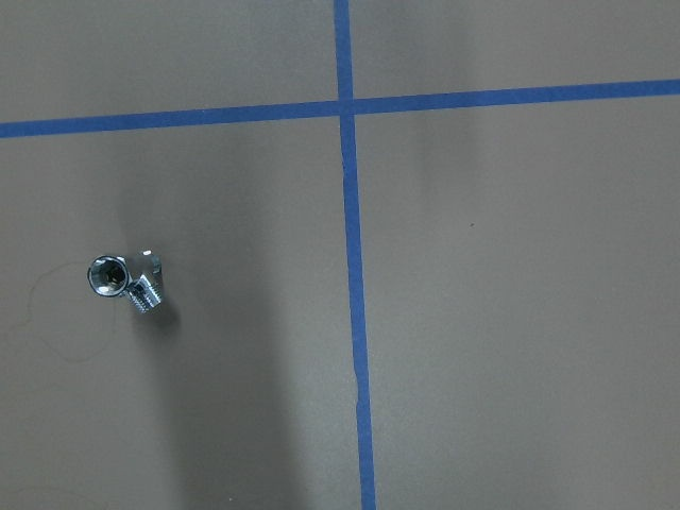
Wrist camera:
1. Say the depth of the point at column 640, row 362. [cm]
About 34.7 centimeters from the camera.
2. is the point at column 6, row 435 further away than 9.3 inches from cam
Yes
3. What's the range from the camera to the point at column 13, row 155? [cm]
The point at column 13, row 155 sits about 33.5 centimeters away.
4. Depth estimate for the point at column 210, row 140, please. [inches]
About 13.1 inches.
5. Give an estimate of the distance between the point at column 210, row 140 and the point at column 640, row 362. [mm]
I'd say 339 millimeters.
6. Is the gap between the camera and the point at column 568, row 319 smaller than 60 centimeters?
Yes
